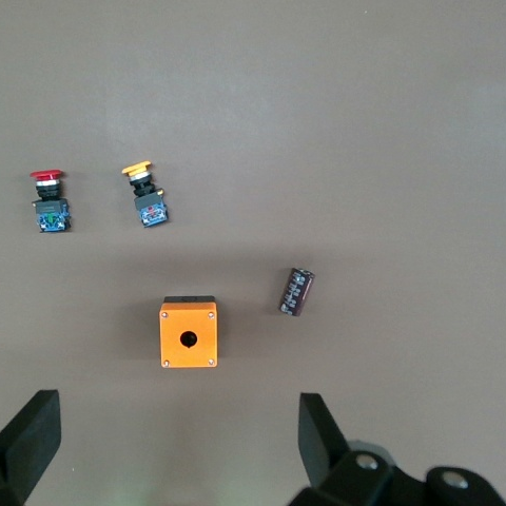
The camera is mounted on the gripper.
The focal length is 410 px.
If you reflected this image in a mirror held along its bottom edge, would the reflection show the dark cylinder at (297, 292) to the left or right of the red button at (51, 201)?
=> right
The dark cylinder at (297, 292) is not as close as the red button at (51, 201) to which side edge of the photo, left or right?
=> left
